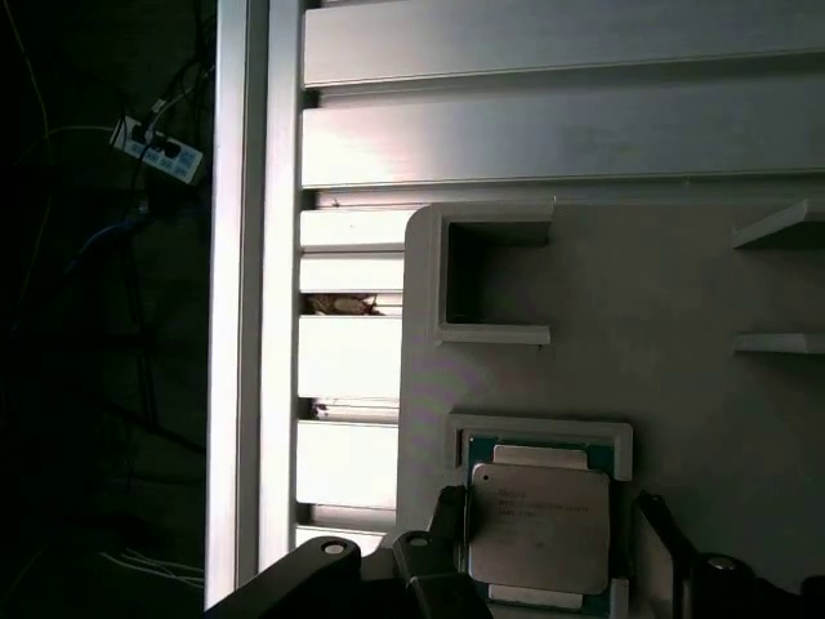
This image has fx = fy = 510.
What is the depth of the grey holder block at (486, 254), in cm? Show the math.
Real size ≈ 3.8 cm
Edges: (485, 342), (488, 204)
Size in pixels = √((488 − 485)² + (342 − 204)²) = 138 px
Distance from the camera = focal length × real size / size in pixels = 510 × 3.8 / 138 = 14.0 cm
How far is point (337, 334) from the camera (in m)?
0.19
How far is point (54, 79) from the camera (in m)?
1.27
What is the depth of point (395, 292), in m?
0.19
